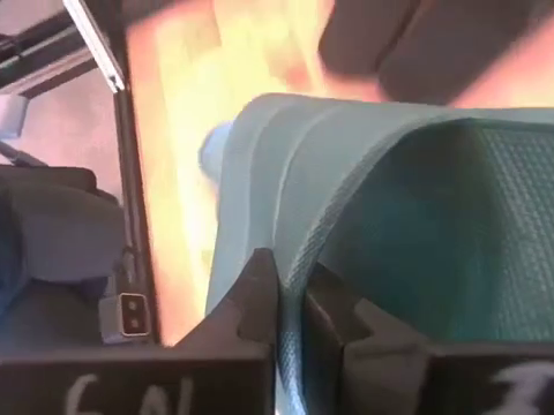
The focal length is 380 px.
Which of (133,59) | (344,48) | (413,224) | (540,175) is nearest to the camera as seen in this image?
(540,175)

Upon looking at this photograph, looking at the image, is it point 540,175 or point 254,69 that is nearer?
point 540,175

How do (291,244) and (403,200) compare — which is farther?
(403,200)

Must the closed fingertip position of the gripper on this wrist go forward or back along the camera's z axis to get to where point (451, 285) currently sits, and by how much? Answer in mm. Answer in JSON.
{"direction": "forward", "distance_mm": 42}

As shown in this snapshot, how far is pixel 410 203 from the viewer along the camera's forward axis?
0.146 m

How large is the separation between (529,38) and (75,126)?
547 mm

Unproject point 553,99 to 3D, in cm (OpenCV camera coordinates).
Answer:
(24.9, -9.7, 35.6)

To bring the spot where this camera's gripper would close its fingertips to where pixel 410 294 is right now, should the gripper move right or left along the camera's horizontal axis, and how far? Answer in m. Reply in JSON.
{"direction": "right", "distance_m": 0.050}

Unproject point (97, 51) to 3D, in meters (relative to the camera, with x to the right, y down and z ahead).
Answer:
(-0.245, -0.214, 0.495)

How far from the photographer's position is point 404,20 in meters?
0.391

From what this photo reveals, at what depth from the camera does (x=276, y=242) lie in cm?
9.9

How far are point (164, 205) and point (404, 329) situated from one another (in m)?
0.413

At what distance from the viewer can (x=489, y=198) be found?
0.445 ft

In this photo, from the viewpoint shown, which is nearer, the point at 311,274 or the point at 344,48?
the point at 311,274

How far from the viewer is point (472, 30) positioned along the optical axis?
1.217ft

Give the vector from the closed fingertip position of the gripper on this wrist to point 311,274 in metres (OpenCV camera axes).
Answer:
(0.005, -0.004, -0.025)

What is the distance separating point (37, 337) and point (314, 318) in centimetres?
47.1

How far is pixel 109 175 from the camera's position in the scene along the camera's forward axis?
1.561ft

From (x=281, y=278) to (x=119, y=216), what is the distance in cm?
42.3

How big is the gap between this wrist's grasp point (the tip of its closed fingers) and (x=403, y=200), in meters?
0.062

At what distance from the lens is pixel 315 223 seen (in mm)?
83

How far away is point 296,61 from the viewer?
44.3cm

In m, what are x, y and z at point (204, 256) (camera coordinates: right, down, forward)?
(-0.080, 0.054, 0.413)

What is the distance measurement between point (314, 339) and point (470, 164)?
9.3 cm

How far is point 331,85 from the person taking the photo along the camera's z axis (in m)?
0.423

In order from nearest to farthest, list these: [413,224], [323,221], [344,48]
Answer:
[323,221]
[413,224]
[344,48]

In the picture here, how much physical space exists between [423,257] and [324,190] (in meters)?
0.084
